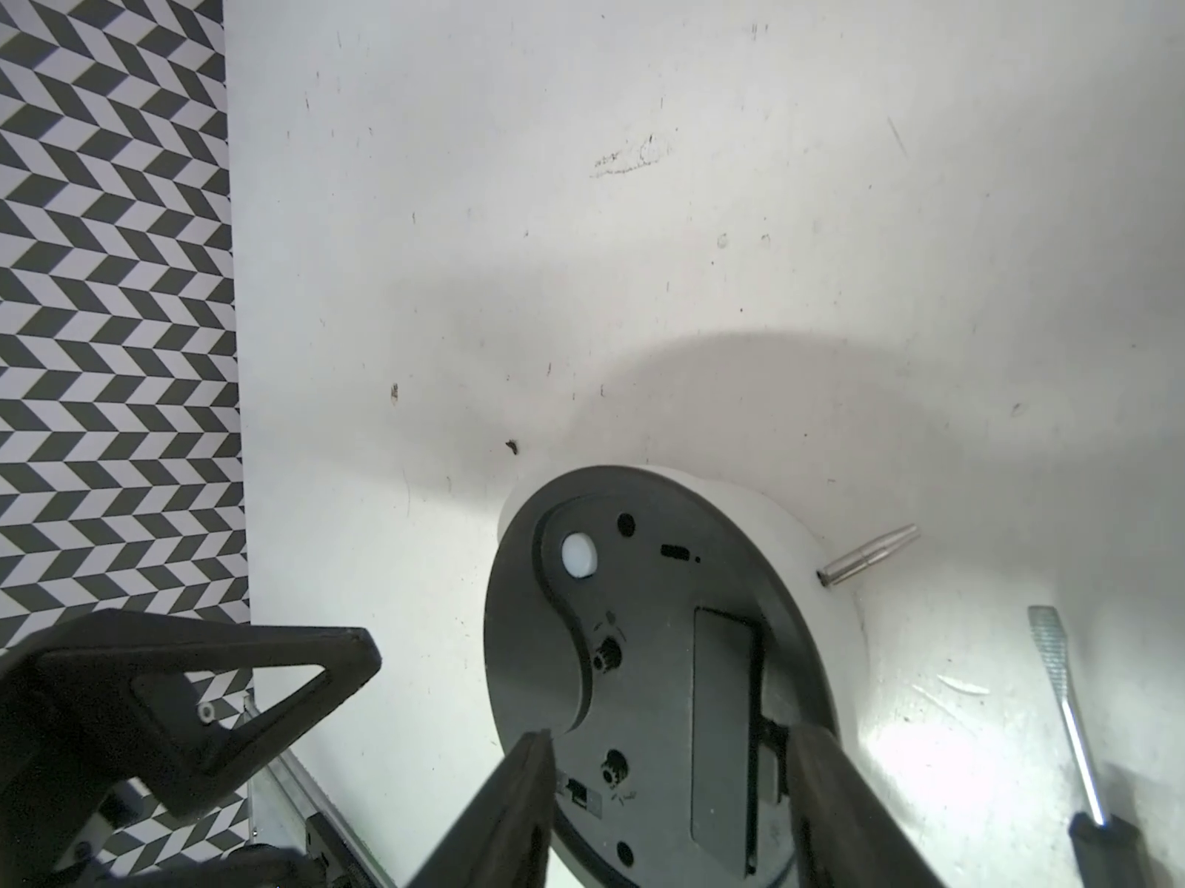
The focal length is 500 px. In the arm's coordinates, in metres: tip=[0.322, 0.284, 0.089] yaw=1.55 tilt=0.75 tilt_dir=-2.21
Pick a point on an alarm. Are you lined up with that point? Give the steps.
Alarm: at (661, 653)
Going straight down, the gripper lands at: (687, 687)
Offset right in the picture ~ -0.007 m
Offset up in the picture ~ 0.006 m
Picture right, in the arm's axes = (cos(yaw), sin(yaw)) = (cos(1.55), sin(1.55)) = (0.021, 1.000)
Picture up, in the arm's axes = (-sin(yaw), cos(yaw)) = (-1.000, 0.021)
Move = offset right * picture right + offset up * picture up = -0.007 * (0.021, 1.000) + 0.006 * (-1.000, 0.021) = (-0.006, -0.007) m
New position = tip + move = (0.322, 0.284) + (-0.006, -0.007) = (0.316, 0.277) m
Length of the move = sqrt((-0.006)**2 + (-0.007)**2) = 0.009 m
Lined up (within 0.02 m)? 0.009 < 0.02, so yes
